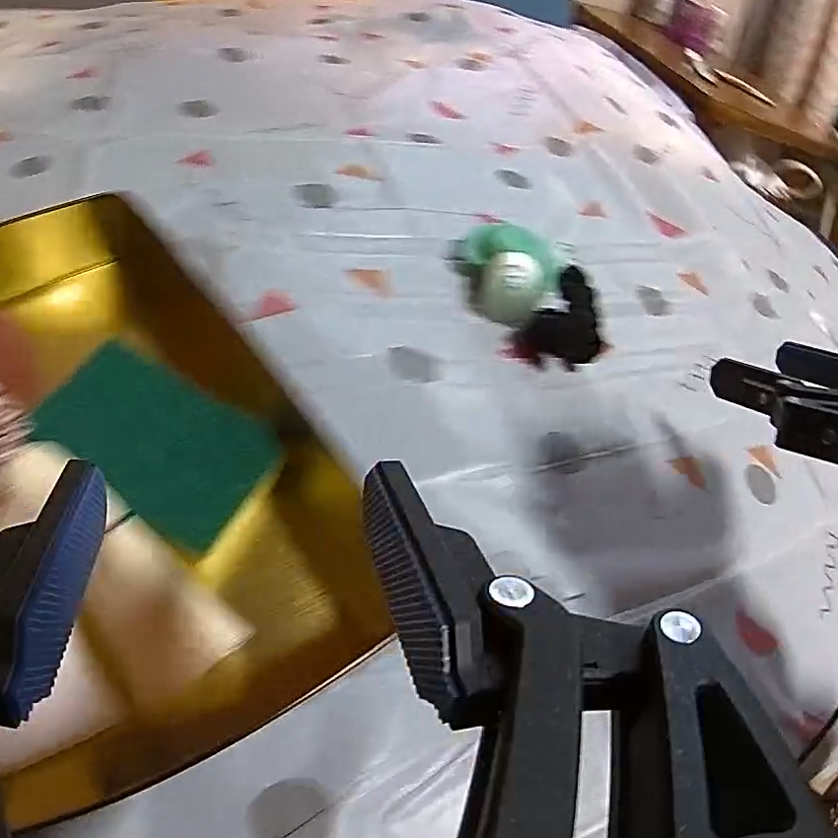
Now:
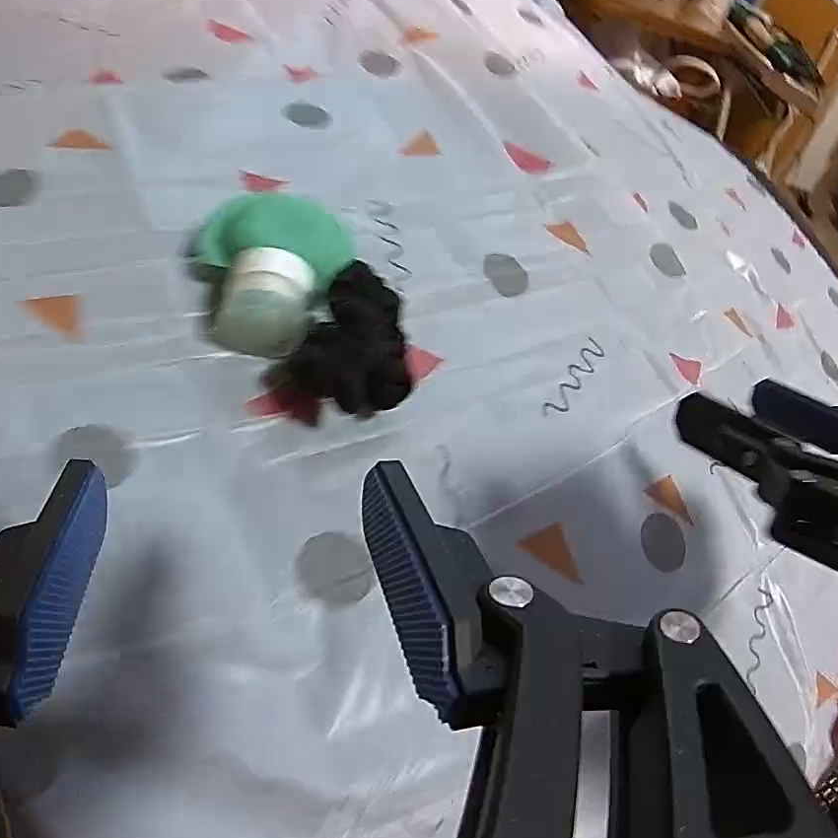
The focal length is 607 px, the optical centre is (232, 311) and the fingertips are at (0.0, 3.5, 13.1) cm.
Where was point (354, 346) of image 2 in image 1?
[574, 314]
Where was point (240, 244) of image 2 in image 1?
[495, 250]
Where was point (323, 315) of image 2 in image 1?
[554, 296]
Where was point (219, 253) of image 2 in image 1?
[479, 255]
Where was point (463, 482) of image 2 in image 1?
[631, 419]
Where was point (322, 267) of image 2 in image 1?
[546, 271]
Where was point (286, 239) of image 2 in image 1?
[525, 249]
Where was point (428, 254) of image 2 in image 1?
[601, 280]
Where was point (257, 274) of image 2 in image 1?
[511, 267]
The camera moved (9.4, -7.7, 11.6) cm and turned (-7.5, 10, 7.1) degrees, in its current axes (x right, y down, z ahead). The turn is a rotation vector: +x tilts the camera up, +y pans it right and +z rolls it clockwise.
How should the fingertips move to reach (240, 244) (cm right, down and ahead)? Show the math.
Match in image 1: (495, 250)
Lens distortion: too large to triangulate
Depth ≈ 27.0 cm
Right of the camera = (x - centre x) * depth / focal length = (240 - 232) * 27.0 / 607 = 0.4 cm
Down from the camera = (y - centre y) * depth / focal length = (244 - 311) * 27.0 / 607 = -3.0 cm
Offset = (right, down, depth) - fingertips = (0.4, -3.0, 27.0) - (0.0, 3.5, 13.1) = (0.4, -6.5, 13.9) cm
Would closing now pinch that exact spot? no
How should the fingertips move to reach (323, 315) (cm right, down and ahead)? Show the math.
Match in image 1: (554, 296)
Lens distortion: significant, but it mostly cancels in the depth
Corrected for the turn = (554, 296) rotated by (7.5, -10, -7.1) degrees = (424, 188)
Disparity in y = 188 - 315 = -127 px
Pixels from centre = 188 - 311 = -123 px
Depth = (focal length * move down - pixels from centre * move ahead) / disparity = (607 * (-7.7) - (-123) * 11.6) / (-127) = (-4673.9 - (-1426.8)) / (-127) = -3247.1 / (-127) = 25.6 cm
Right of the camera = (x - centre x) * depth / focal length = (323 - 232) * 25.6 / 607 = 3.8 cm
Down from the camera = (y - centre y) * depth / focal length = (315 - 311) * 25.6 / 607 = 0.2 cm
Offset = (right, down, depth) - fingertips = (3.8, 0.2, 25.6) - (0.0, 3.5, 13.1) = (3.8, -3.3, 12.5) cm
Would closing now pinch that exact spot? no
